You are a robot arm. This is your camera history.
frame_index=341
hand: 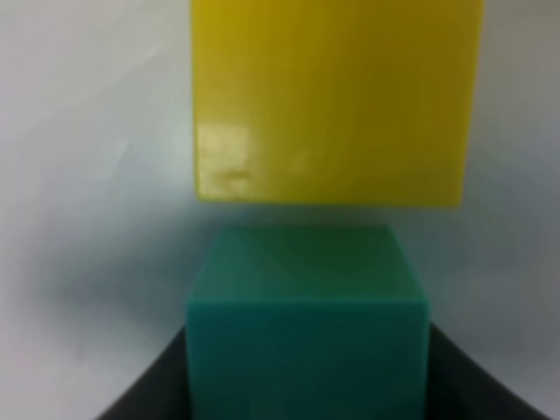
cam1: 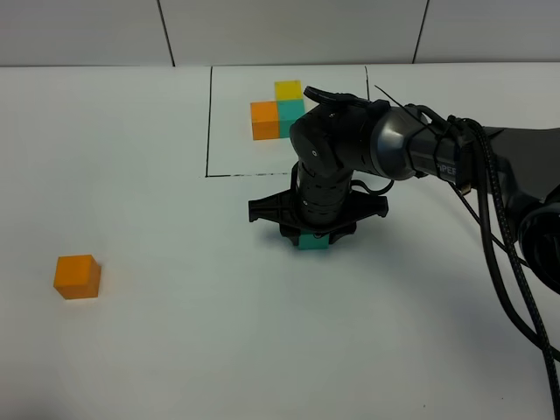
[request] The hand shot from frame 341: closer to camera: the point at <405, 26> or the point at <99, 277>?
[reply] The point at <405, 26> sits closer.
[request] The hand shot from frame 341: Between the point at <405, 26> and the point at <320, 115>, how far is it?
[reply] Roughly 0.8 inches in a straight line.
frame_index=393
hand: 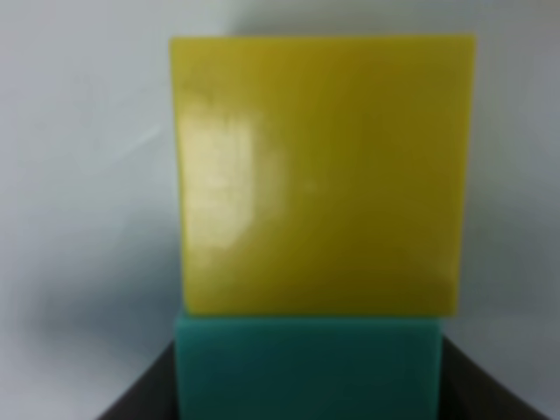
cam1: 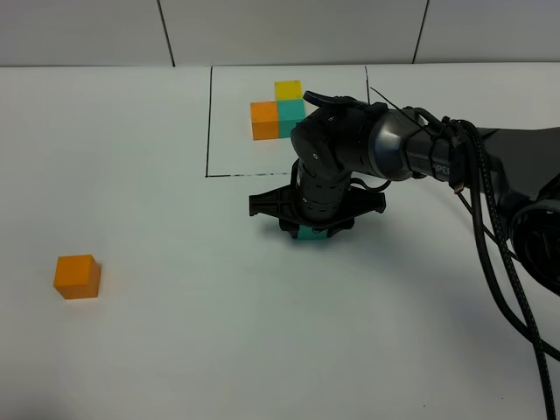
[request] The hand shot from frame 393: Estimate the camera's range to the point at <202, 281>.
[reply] 3.6 inches, roughly.
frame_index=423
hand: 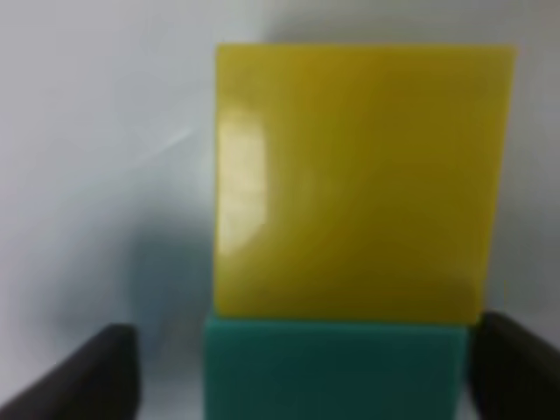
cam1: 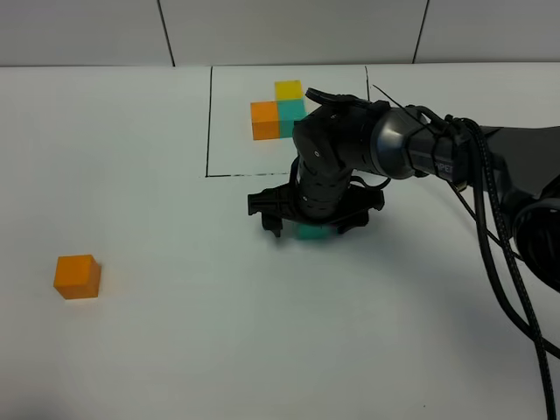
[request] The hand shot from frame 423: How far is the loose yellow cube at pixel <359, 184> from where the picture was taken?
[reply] I'd estimate 3.6 inches.
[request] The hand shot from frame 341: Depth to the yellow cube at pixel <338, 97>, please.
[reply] It's 3.8 inches away.
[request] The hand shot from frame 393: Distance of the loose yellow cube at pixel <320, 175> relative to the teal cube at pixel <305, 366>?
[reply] Estimated: 1.3 inches.
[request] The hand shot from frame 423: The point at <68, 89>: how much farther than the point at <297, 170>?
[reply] Looks like 1.2 inches.
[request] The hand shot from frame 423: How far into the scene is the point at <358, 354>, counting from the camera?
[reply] Roughly 3.8 inches.
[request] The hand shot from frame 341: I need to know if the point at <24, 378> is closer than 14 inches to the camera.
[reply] Yes
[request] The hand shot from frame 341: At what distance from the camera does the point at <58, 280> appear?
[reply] The camera is 5.5 inches from the point at <58, 280>.
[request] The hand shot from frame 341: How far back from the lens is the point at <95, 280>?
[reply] The depth is 5.5 inches.
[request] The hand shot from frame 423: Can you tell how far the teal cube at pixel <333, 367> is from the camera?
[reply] The depth is 3.8 inches.
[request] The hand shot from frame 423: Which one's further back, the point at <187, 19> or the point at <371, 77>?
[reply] That's the point at <187, 19>.
